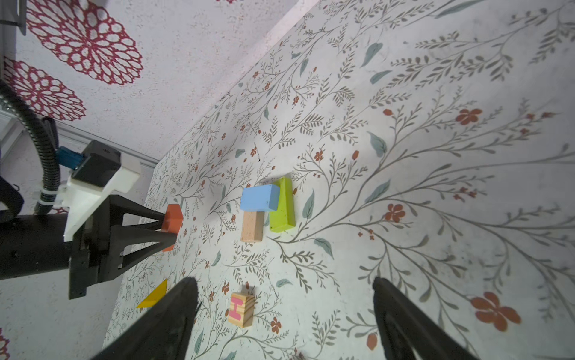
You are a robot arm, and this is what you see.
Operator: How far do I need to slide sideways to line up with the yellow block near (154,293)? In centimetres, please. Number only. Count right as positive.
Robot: -25.8
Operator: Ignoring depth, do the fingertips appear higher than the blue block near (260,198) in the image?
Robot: no
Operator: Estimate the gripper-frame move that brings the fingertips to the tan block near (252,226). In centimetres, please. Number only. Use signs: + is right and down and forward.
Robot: -4.2, 9.0, 14.9
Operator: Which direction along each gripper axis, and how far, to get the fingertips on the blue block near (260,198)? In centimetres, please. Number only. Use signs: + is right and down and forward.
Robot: -2.9, 5.0, 15.1
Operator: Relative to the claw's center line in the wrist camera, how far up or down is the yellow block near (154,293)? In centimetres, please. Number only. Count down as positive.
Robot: 28.8
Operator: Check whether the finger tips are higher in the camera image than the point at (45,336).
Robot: yes
